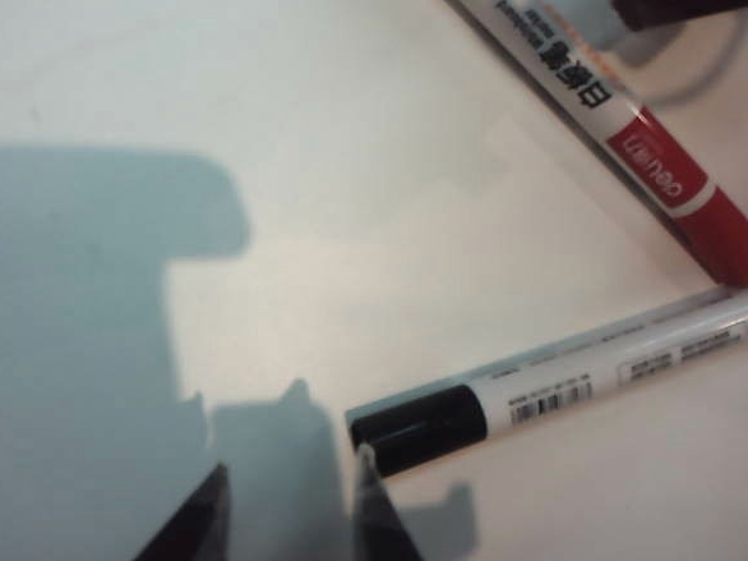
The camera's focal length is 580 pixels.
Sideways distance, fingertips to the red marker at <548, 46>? 6.3 centimetres to the right.
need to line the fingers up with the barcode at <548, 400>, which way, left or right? Right.
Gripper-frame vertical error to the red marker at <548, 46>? 5.2 centimetres up.
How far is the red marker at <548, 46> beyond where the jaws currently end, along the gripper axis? Approximately 10.4 centimetres.
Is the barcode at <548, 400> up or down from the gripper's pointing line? Down.
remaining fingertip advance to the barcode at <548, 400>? Approximately 4.7 centimetres.
